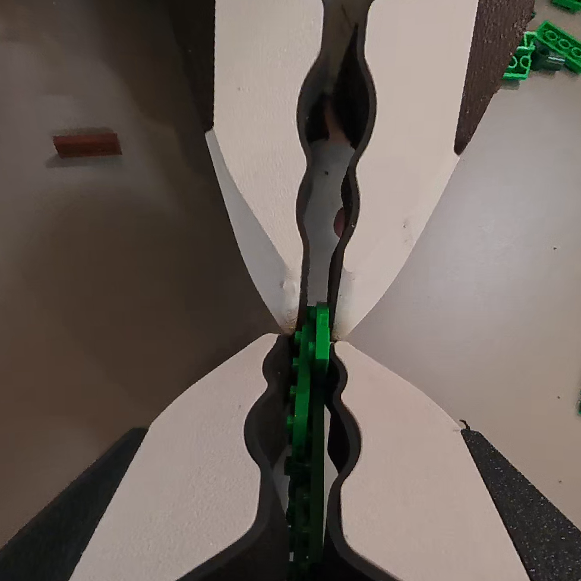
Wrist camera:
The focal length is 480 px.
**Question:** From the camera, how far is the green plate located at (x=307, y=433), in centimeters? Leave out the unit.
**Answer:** 11.3

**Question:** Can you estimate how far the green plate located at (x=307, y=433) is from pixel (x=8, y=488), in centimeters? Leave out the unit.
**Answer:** 10.4

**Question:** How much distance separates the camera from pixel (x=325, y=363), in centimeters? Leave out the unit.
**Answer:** 11.6

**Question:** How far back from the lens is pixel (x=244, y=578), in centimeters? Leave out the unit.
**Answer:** 6.1

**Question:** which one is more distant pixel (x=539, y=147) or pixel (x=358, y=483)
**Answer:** pixel (x=539, y=147)

